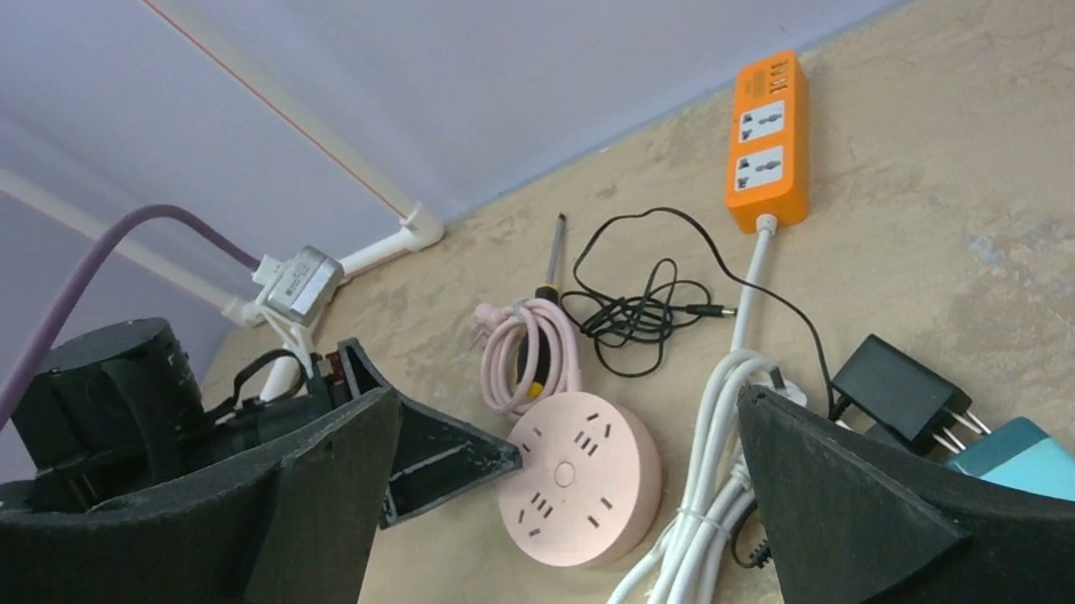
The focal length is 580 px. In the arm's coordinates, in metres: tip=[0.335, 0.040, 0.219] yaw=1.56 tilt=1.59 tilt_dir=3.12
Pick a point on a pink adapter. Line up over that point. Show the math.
Pink adapter: at (579, 500)
Going straight down, the gripper lands at: (816, 599)
Gap right in the picture: about -0.109 m
Gap up in the picture: about 0.064 m
Picture right, in the arm's axes = (cos(yaw), sin(yaw)) = (cos(1.56), sin(1.56)) = (0.011, 1.000)
Picture up, in the arm's axes = (-sin(yaw), cos(yaw)) = (-1.000, 0.011)
Move = gap right * picture right + gap up * picture up = -0.109 * (0.011, 1.000) + 0.064 * (-1.000, 0.011) = (-0.065, -0.108) m
New position = tip + move = (0.335, 0.040) + (-0.065, -0.108) = (0.270, -0.068) m
Distance to move = sqrt((-0.065)^2 + (-0.108)^2) = 0.126 m
Already lined up (within 0.02 m)? 0.126 >= 0.02, so no
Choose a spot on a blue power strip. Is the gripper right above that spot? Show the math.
Blue power strip: at (1015, 458)
Going straight down, the gripper lands at: (816, 599)
Gap right in the picture: about 0.100 m
Gap up in the picture: about 0.030 m
Picture right, in the arm's axes = (cos(yaw), sin(yaw)) = (cos(1.56), sin(1.56)) = (0.011, 1.000)
Picture up, in the arm's axes = (-sin(yaw), cos(yaw)) = (-1.000, 0.011)
Move = gap right * picture right + gap up * picture up = 0.100 * (0.011, 1.000) + 0.030 * (-1.000, 0.011) = (-0.029, 0.100) m
New position = tip + move = (0.335, 0.040) + (-0.029, 0.100) = (0.306, 0.140) m
Distance to move = sqrt((-0.029)^2 + 0.100^2) = 0.104 m
Lined up (within 0.02 m)? 0.104 >= 0.02, so no
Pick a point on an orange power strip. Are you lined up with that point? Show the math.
Orange power strip: at (767, 174)
Going straight down, the gripper lands at: (816, 599)
Gap right in the picture: about 0.053 m, after correcting for the viewing angle (in raw pixels, the point is left of the landing spot)
Gap up in the picture: about 0.250 m
Picture right, in the arm's axes = (cos(yaw), sin(yaw)) = (cos(1.56), sin(1.56)) = (0.011, 1.000)
Picture up, in the arm's axes = (-sin(yaw), cos(yaw)) = (-1.000, 0.011)
Move = gap right * picture right + gap up * picture up = 0.053 * (0.011, 1.000) + 0.250 * (-1.000, 0.011) = (-0.249, 0.056) m
New position = tip + move = (0.335, 0.040) + (-0.249, 0.056) = (0.086, 0.096) m
Distance to move = sqrt((-0.249)^2 + 0.056^2) = 0.255 m
Lined up (within 0.02 m)? 0.255 >= 0.02, so no
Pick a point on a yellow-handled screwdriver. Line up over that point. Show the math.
Yellow-handled screwdriver: at (547, 291)
Going straight down, the gripper lands at: (816, 599)
Gap right in the picture: about -0.137 m
Gap up in the picture: about 0.247 m
Picture right, in the arm's axes = (cos(yaw), sin(yaw)) = (cos(1.56), sin(1.56)) = (0.011, 1.000)
Picture up, in the arm's axes = (-sin(yaw), cos(yaw)) = (-1.000, 0.011)
Move = gap right * picture right + gap up * picture up = -0.137 * (0.011, 1.000) + 0.247 * (-1.000, 0.011) = (-0.249, -0.134) m
New position = tip + move = (0.335, 0.040) + (-0.249, -0.134) = (0.086, -0.094) m
Distance to move = sqrt((-0.249)^2 + (-0.134)^2) = 0.283 m
Already lined up (within 0.02 m)? 0.283 >= 0.02, so no
